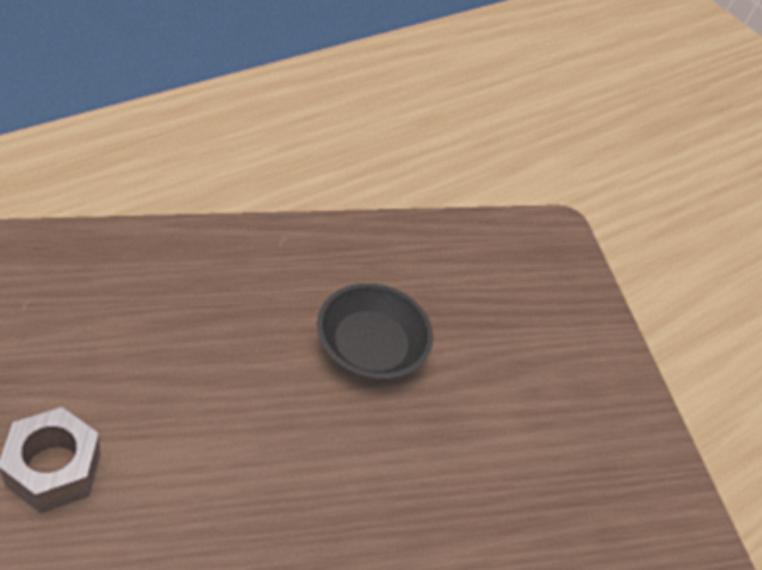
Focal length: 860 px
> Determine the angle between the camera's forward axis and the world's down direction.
41 degrees
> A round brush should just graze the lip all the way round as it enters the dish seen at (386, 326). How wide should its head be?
4.9 centimeters
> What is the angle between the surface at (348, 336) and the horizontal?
0 degrees
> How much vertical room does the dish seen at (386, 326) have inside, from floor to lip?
0.9 centimeters
